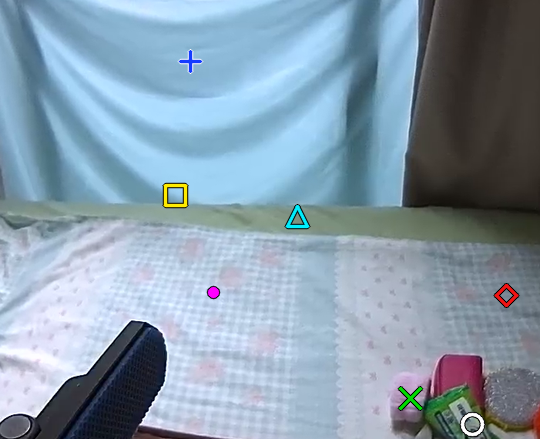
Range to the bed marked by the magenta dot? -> 86.6 cm
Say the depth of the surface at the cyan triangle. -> 104.3 cm
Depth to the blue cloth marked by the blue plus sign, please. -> 114.5 cm
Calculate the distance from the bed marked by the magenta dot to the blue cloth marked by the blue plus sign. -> 60.3 cm
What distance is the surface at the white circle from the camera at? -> 54.0 cm
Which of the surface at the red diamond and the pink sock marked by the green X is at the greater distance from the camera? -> the surface at the red diamond
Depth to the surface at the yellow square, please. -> 137.0 cm
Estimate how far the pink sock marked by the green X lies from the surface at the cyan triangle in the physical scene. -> 51.8 cm
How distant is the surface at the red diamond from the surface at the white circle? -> 32.4 cm
